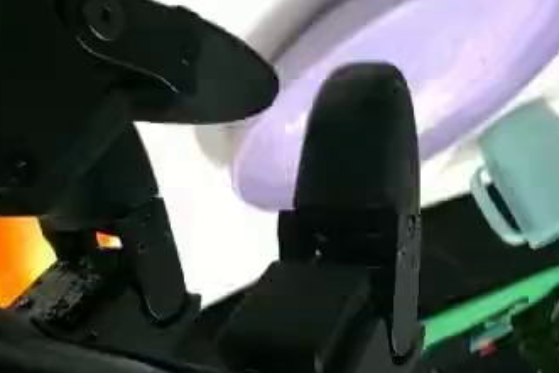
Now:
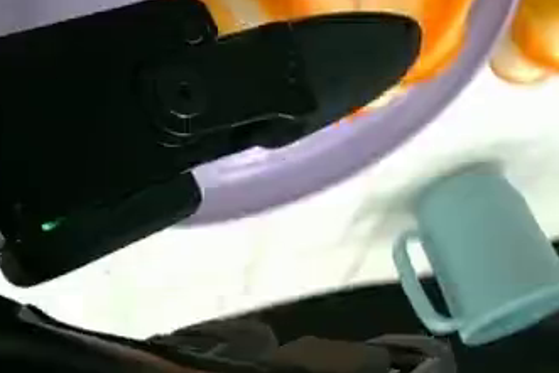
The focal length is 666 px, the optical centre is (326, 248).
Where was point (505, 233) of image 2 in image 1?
out of view
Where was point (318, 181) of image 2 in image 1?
[427, 150]
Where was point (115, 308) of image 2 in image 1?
[257, 259]
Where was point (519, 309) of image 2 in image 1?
out of view
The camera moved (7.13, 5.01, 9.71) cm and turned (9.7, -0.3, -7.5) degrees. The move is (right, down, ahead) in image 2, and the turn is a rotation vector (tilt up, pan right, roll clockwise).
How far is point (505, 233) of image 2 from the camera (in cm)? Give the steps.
In image 1: out of view, so can't triangulate
Estimated depth ≈ 40.6 cm
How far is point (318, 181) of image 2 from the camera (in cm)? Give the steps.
In image 1: (427, 150)
Lens distortion: small
Without the rotation = (427, 150) rotated by (-9.7, 0.3, 7.5) degrees = (434, 277)
Disparity in x = 434 − 318 = 116 px
Pixels from centre = 434 − 326 = 108 px
Depth = (focal length × move right − pixels from centre × move ahead) / disparity = (666 × 7.13 − 108 × 9.71) / 116 = (4748.58 − 1048.68) / 116 = 3699.9 / 116 = 31.9 cm
